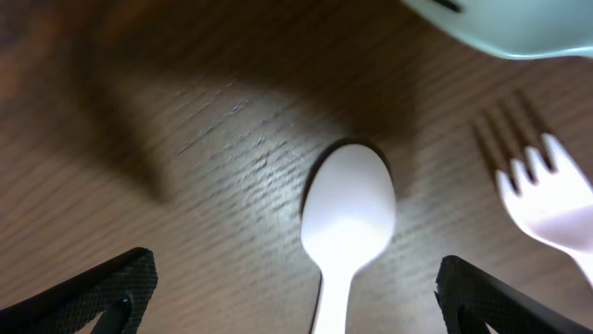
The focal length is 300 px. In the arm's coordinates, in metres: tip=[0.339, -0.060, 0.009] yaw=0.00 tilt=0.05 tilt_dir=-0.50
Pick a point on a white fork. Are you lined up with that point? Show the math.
White fork: pixel (547, 213)
Spot straight below the gripper: (291, 230)
Offset right in the picture ~ 0.096 m
Offset up in the picture ~ 0.008 m
Picture right, in the arm's axes = (cos(yaw), sin(yaw)) = (cos(0.00), sin(0.00)) = (1.000, 0.000)
Picture up, in the arm's axes = (-sin(yaw), cos(yaw)) = (0.000, 1.000)
Move = offset right * picture right + offset up * picture up = 0.096 * (1.000, 0.000) + 0.008 * (0.000, 1.000) = (0.096, 0.008) m
New position = tip + move = (0.339, -0.060) + (0.096, 0.008) = (0.435, -0.052) m
Length of the move = sqrt(0.096**2 + 0.008**2) = 0.096 m
Lined up (within 0.02 m)? 0.096 >= 0.02, so no
